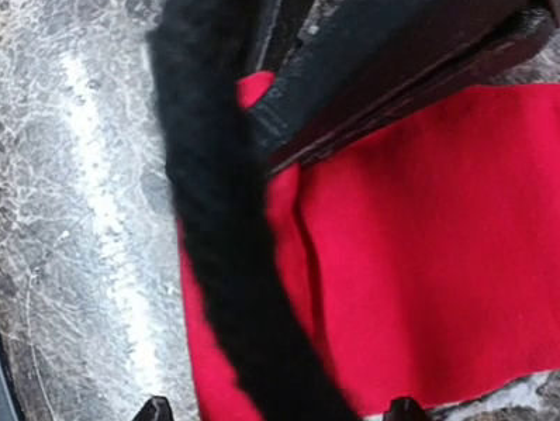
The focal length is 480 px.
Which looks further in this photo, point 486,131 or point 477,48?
point 486,131

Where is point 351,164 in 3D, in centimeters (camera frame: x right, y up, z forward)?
(1.7, 1.1, 11.1)

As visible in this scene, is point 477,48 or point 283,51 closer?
point 477,48

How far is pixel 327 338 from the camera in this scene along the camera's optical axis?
0.107m

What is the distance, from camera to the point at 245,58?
10.3cm

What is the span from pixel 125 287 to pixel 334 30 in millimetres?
83

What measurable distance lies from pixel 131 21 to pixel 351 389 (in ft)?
0.370

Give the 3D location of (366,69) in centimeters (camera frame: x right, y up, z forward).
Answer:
(1.2, 2.0, 6.4)

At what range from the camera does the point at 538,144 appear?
0.112 metres

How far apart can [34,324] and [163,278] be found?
0.039m

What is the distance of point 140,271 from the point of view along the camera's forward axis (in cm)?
11.7

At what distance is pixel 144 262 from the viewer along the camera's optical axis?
117 mm

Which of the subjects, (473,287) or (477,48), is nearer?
(477,48)

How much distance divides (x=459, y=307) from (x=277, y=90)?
69mm

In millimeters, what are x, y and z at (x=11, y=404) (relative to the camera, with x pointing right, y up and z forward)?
(-74, -52, 111)

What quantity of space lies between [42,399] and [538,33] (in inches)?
5.59

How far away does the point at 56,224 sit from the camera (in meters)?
0.118

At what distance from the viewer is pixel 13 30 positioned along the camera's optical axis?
0.409ft

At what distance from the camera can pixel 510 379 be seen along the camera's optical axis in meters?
0.107

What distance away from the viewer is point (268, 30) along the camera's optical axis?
0.331 ft

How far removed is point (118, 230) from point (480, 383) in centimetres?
9.9
